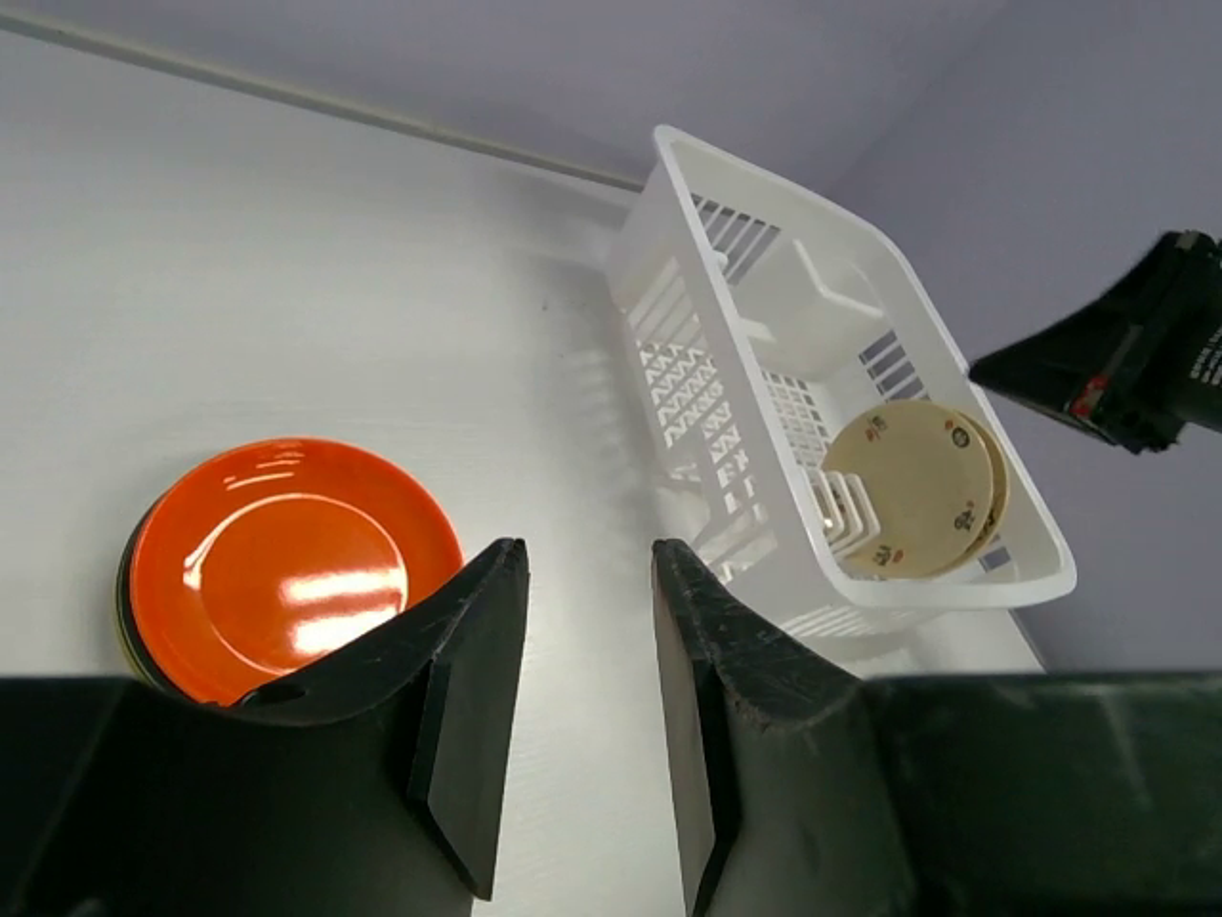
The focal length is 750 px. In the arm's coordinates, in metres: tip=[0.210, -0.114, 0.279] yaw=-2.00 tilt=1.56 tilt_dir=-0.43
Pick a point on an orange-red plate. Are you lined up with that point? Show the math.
Orange-red plate: at (291, 545)
Going straight down, the gripper lands at: (291, 830)
Gap right in the image: about -0.038 m
Gap up in the image: about 0.124 m
Image right, in the arm's axes = (cos(yaw), sin(yaw)) = (cos(-2.00), sin(-2.00)) = (-0.416, -0.909)
Image up, in the arm's axes = (-sin(yaw), cos(yaw)) = (0.909, -0.416)
Move = gap right * image right + gap up * image up = -0.038 * (-0.416, -0.909) + 0.124 * (0.909, -0.416) = (0.129, -0.017) m
Goal = tip + move = (0.210, -0.114) + (0.129, -0.017) = (0.339, -0.131) m
Distance to move = sqrt(0.129^2 + (-0.017)^2) = 0.130 m
Lined up (within 0.02 m)? 0.130 >= 0.02, so no
